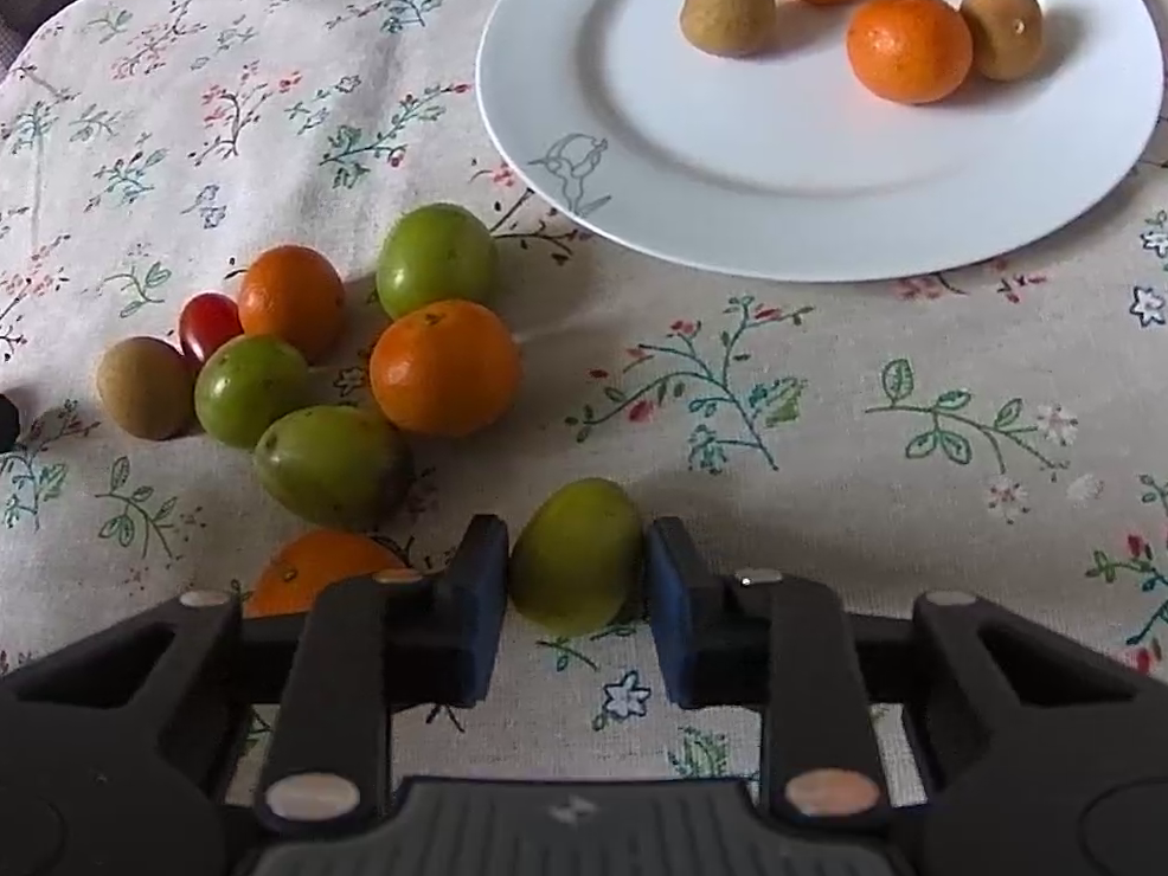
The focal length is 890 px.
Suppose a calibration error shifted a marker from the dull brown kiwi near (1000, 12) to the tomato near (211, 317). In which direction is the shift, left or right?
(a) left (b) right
a
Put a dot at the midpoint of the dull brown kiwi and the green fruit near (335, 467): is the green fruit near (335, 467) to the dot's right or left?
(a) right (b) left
b
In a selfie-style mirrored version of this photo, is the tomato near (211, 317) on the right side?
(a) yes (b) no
a
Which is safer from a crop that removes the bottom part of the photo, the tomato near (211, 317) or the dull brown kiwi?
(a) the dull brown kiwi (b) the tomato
a
